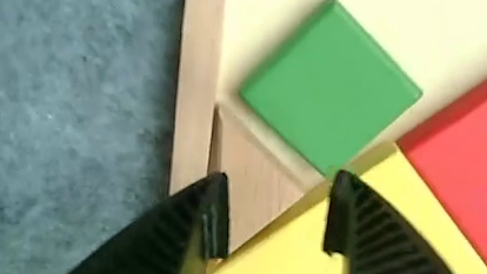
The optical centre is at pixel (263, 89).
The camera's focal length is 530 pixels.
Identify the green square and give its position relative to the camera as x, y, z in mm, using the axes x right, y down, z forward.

(17, 0, 138)

